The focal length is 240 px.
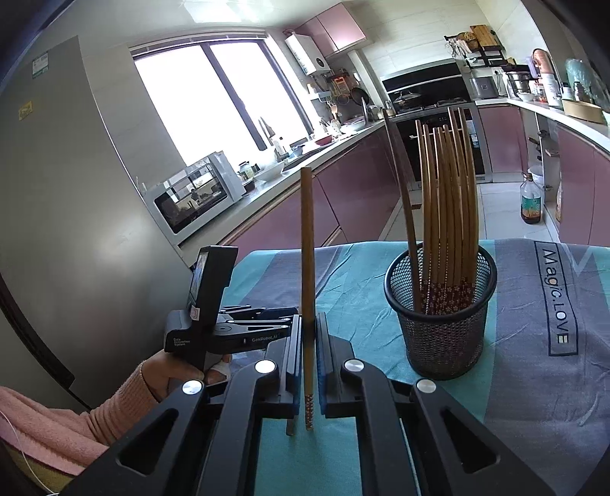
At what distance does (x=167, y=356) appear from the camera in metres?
0.194

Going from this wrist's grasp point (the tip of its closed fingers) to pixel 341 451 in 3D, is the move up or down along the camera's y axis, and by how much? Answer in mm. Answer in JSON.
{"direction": "down", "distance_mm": 125}

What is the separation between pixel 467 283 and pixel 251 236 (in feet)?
2.518

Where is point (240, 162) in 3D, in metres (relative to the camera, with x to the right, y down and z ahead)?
(-0.474, -0.730, 1.529)

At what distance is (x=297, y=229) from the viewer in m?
1.009

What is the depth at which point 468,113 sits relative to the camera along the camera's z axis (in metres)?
1.314

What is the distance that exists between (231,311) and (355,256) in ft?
0.684

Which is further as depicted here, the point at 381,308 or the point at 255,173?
the point at 255,173

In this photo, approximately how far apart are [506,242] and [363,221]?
1244 millimetres

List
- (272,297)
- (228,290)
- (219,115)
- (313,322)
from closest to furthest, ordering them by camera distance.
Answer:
1. (313,322)
2. (272,297)
3. (228,290)
4. (219,115)

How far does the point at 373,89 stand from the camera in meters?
2.003

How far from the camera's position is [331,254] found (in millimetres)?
412

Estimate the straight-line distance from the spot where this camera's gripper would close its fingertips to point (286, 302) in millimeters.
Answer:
247

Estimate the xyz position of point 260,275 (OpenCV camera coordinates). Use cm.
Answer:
(-9.7, 2.4, 48.5)

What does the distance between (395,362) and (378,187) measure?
1.658 m

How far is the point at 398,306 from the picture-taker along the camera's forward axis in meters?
0.145

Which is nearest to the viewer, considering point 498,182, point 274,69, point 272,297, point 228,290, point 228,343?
point 228,343

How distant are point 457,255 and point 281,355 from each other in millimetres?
152

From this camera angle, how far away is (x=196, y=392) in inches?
2.44

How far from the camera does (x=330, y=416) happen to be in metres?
0.066

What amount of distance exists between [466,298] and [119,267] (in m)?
0.639

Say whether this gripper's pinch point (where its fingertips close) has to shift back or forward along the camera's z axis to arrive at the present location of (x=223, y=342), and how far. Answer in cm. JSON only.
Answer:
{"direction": "forward", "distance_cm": 6.8}

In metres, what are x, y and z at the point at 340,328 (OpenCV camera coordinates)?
(0.042, 0.079, 0.278)

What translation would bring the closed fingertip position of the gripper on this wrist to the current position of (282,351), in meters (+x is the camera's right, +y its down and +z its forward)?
(-0.011, -0.001, -0.038)

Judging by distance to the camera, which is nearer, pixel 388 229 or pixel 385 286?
pixel 385 286

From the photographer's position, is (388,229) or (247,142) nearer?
(247,142)

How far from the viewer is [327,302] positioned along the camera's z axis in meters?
0.325
